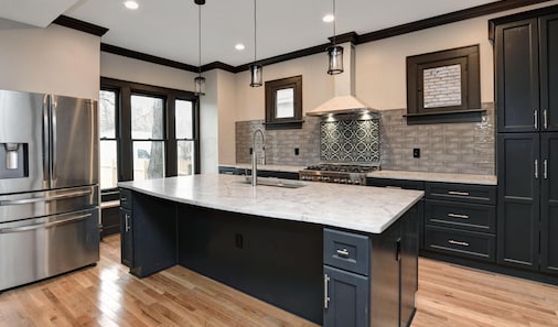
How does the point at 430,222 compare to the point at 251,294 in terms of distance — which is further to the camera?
the point at 430,222

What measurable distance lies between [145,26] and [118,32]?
44cm

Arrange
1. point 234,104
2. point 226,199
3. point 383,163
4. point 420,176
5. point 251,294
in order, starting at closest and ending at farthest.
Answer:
point 226,199 < point 251,294 < point 420,176 < point 383,163 < point 234,104

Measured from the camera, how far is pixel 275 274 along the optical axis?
240 centimetres

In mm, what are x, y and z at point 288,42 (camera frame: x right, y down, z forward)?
(122, -1825, 4550)

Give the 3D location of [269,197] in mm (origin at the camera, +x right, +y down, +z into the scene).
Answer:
(-76, 235, 2164)

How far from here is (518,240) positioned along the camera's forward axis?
3189mm

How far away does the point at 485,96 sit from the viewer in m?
3.68

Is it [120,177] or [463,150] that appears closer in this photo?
[463,150]

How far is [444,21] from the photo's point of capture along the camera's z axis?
3765 mm

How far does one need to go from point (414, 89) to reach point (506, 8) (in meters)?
1.18

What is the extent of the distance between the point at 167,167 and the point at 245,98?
1.95 meters

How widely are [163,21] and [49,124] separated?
1.76 m

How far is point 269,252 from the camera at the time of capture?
7.89ft

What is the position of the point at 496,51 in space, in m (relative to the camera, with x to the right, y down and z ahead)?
(2.15, -1.13, 3.22)

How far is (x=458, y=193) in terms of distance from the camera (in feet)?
11.1

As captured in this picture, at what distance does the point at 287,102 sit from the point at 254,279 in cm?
341

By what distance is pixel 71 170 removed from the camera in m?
2.88

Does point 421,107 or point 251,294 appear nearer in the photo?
point 251,294

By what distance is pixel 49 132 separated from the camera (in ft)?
8.82

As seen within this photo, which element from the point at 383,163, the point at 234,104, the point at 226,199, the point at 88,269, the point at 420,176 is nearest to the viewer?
the point at 226,199

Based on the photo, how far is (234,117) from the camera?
19.5 ft

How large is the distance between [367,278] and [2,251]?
9.78ft
